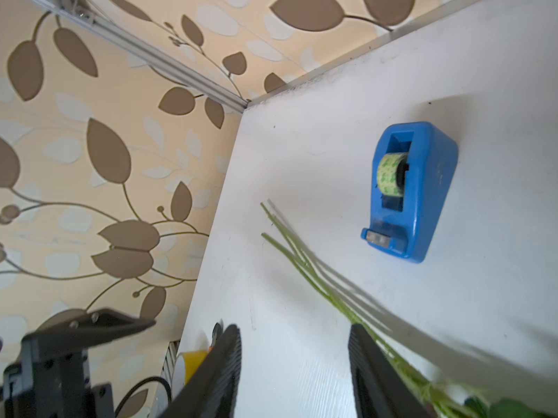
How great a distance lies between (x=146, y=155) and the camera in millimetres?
679

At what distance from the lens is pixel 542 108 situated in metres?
0.163

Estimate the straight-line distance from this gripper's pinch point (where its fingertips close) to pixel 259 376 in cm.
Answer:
33.6

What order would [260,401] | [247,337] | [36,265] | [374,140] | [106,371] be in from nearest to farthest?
[374,140], [260,401], [247,337], [36,265], [106,371]

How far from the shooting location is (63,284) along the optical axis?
24.82 inches

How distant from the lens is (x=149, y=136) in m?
0.676

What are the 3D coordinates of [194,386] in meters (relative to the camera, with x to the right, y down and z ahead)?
(-0.022, 0.045, 0.066)

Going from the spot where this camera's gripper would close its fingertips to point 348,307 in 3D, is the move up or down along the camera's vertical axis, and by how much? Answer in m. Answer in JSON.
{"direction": "down", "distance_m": 0.055}

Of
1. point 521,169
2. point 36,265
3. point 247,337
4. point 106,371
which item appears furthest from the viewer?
point 106,371

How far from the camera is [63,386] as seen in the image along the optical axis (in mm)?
236

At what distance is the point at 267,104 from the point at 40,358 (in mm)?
539

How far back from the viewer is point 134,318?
9.70 inches

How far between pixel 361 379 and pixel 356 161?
0.259 m

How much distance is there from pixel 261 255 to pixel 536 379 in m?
0.363

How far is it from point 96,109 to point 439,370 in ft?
2.644

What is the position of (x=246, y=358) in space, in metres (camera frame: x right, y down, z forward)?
(-0.053, 0.239, 0.411)

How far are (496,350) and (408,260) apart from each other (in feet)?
0.259

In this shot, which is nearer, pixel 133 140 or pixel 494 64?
pixel 494 64

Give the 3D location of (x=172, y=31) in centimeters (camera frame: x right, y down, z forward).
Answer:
(-22.8, -36.0, 51.6)

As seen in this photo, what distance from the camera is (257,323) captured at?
406mm

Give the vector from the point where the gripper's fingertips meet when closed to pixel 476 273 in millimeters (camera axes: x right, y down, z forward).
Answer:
(150, -2, 81)

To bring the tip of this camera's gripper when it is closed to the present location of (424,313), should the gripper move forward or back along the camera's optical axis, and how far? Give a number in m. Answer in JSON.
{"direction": "forward", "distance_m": 0.106}

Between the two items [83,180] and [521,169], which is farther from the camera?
[83,180]

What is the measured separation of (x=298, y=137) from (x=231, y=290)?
33.2 centimetres

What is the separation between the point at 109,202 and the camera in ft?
2.141

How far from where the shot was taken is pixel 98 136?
62.0 cm

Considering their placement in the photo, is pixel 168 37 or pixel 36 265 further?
pixel 36 265
